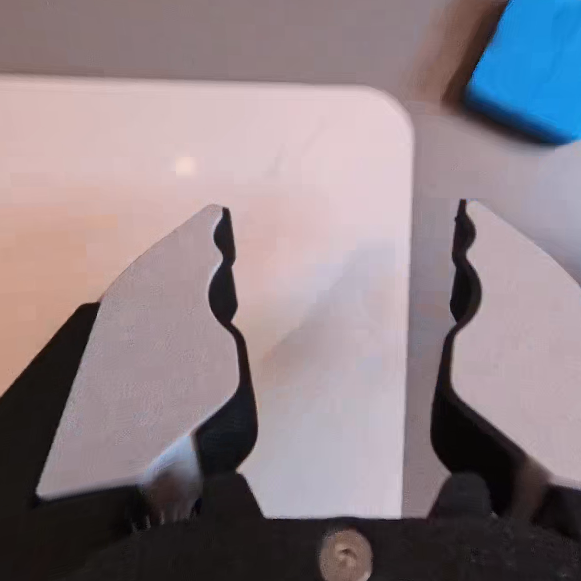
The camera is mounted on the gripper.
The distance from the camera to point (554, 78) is 152 mm.
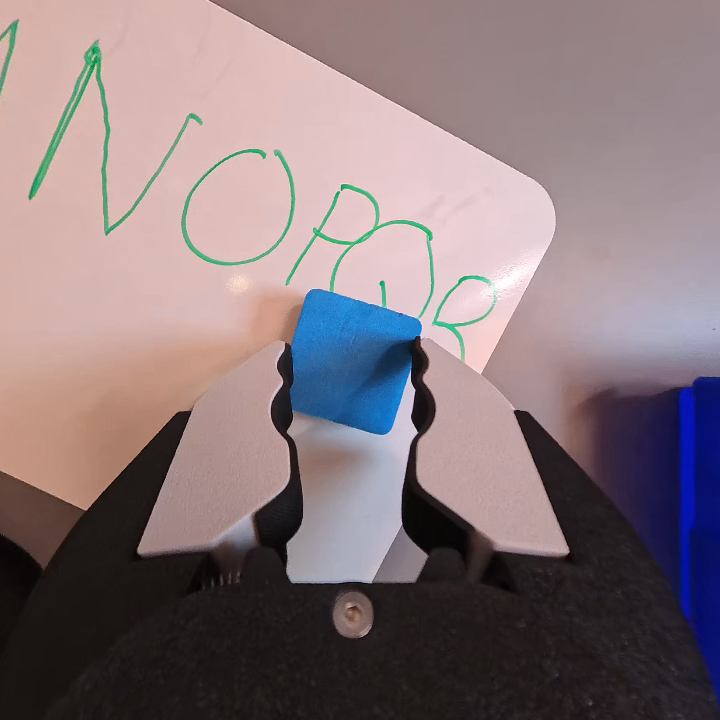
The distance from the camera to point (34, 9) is 155 mm.
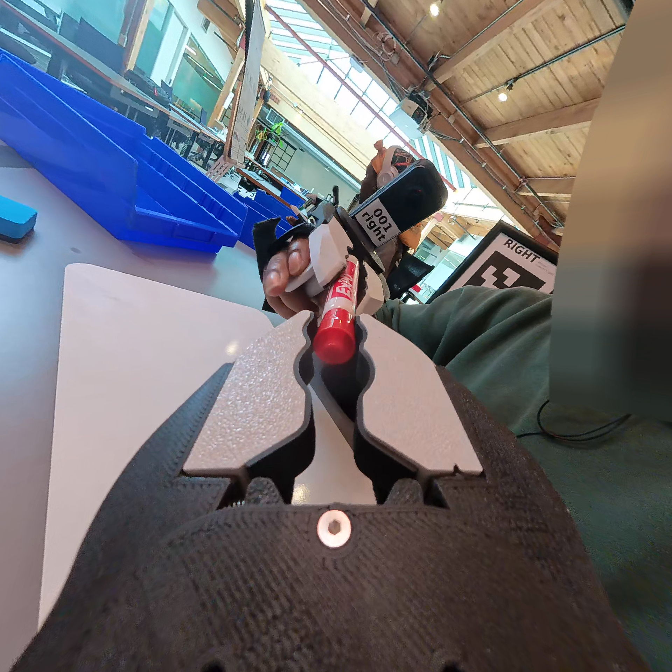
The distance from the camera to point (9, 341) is 184 mm.
